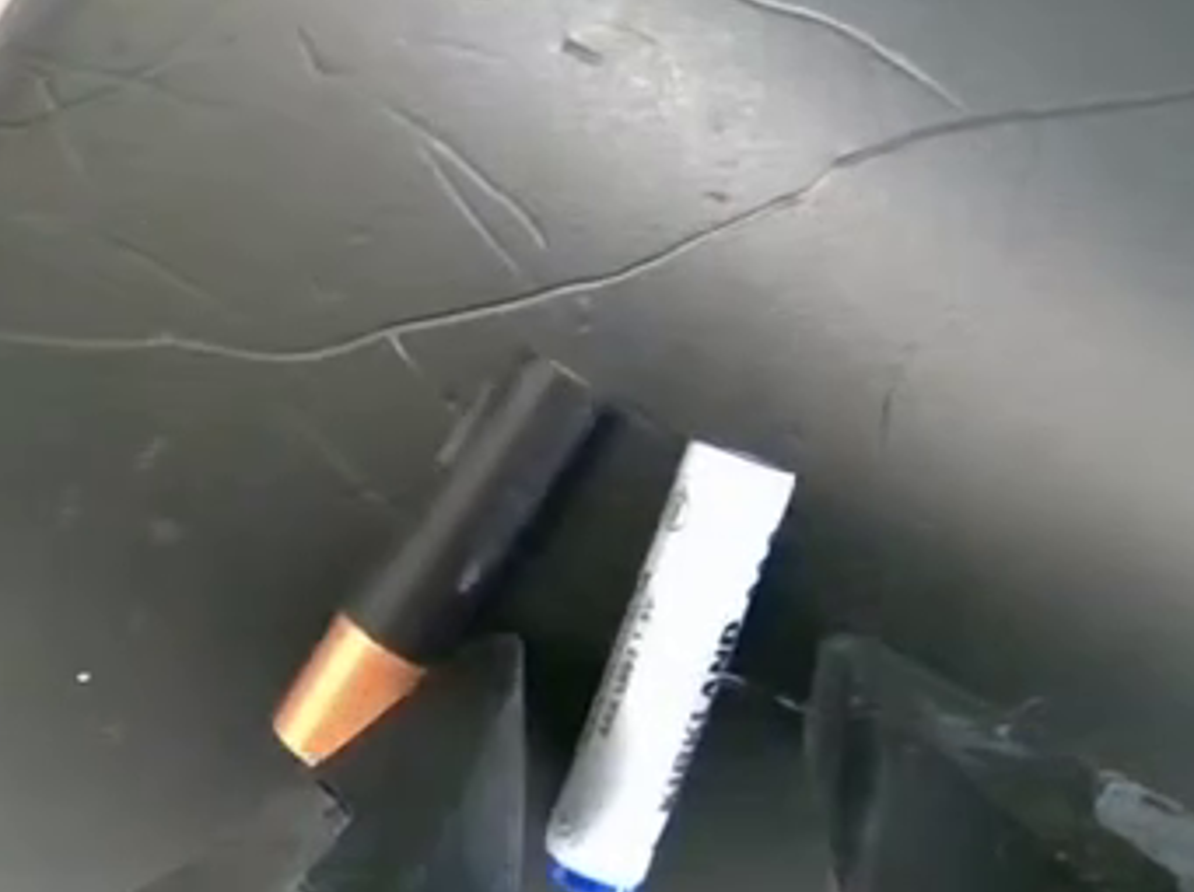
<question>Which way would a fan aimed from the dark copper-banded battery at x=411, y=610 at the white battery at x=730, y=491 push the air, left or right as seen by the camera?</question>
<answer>right</answer>
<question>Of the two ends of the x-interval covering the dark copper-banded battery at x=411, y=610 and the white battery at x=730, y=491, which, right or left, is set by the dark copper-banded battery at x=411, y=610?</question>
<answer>left</answer>
